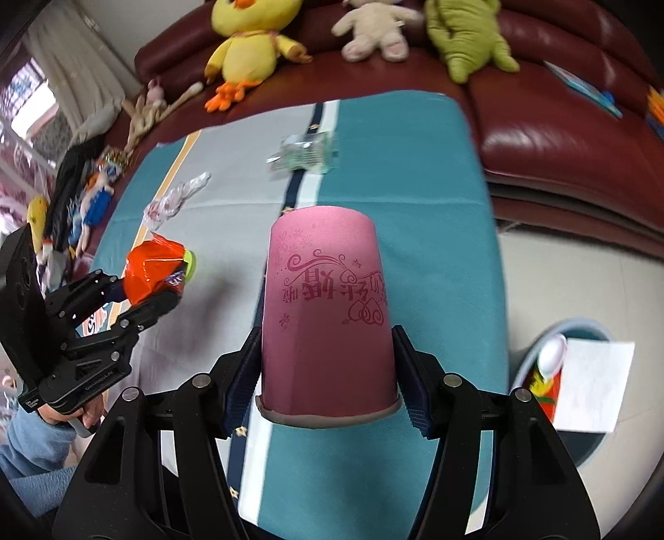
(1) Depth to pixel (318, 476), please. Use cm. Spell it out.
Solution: nineteen centimetres
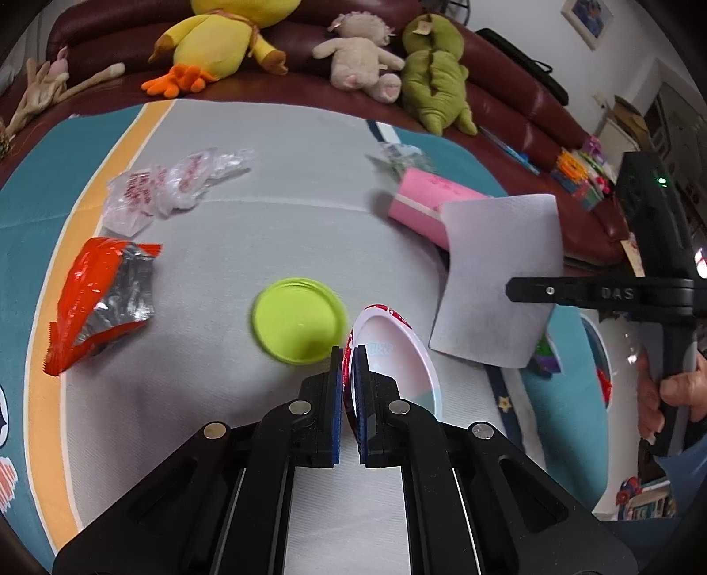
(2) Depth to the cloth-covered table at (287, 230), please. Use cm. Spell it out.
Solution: twenty-one centimetres
